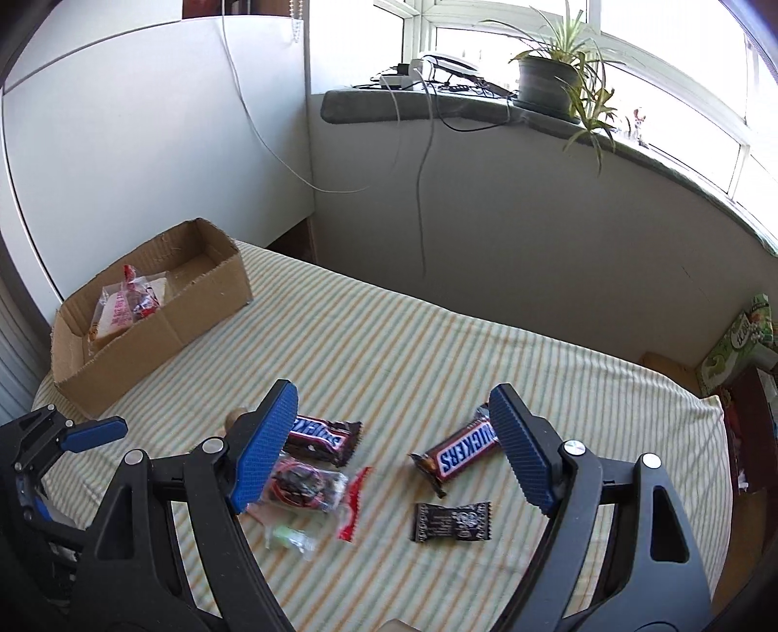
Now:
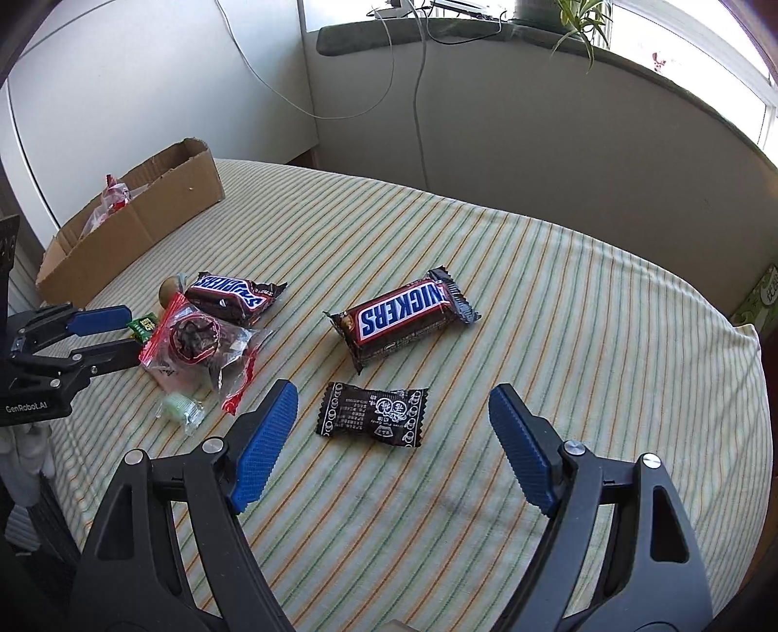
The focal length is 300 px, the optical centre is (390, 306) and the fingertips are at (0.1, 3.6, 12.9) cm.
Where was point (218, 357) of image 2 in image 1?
[327, 501]
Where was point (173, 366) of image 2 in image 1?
[272, 504]
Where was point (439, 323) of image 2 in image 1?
[490, 452]
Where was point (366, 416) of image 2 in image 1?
[451, 526]
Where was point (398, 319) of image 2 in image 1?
[467, 457]
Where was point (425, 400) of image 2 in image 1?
[489, 509]
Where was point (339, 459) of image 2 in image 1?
[432, 555]
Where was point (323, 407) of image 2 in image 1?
[414, 522]
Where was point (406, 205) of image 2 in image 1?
[443, 332]
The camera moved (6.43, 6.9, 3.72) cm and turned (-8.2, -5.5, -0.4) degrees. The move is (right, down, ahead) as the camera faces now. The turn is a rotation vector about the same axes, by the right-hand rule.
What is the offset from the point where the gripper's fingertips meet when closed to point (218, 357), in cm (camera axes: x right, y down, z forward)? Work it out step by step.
In image 1: (327, 501)
Lens distortion: too large to triangulate
Depth ~ 13.3 cm
Right of the camera ~ -8.8 cm
Down from the camera ~ 2.6 cm
From the fingertips = (right, down, depth) - fingertips = (-8.8, 2.6, 13.3) - (0.1, 3.6, 12.9) = (-8.9, -1.0, 0.4) cm
Between the fingers? no
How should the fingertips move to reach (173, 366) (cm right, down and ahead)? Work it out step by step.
In image 1: (272, 504)
Lens distortion: too large to triangulate
Depth ~ 13.8 cm
Right of the camera ~ -12.6 cm
Down from the camera ~ 3.5 cm
From the fingertips = (right, down, depth) - fingertips = (-12.6, 3.5, 13.8) - (0.1, 3.6, 12.9) = (-12.7, -0.1, 0.9) cm
Between the fingers? no
